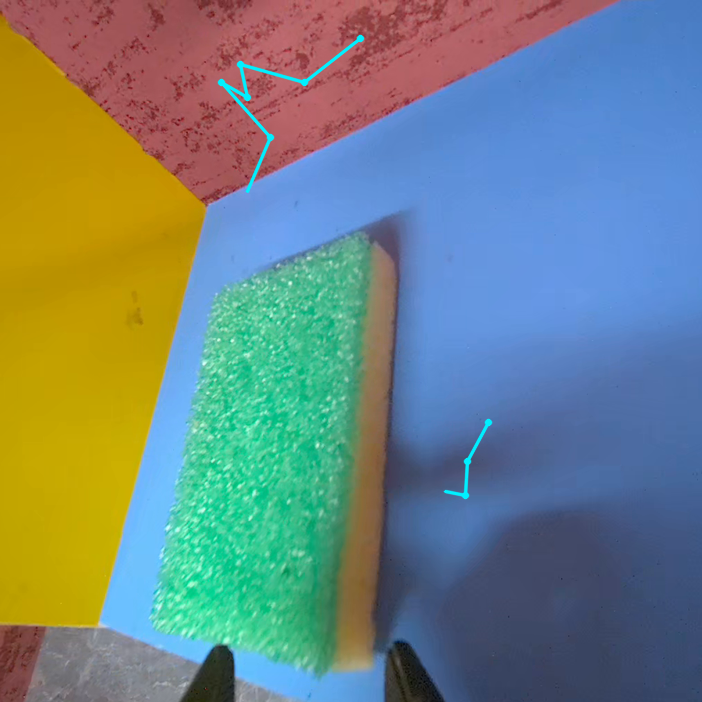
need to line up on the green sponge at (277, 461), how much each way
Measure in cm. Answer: 0.5 left; 1.2 up
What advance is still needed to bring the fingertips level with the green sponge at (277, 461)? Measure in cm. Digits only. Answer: 5.4
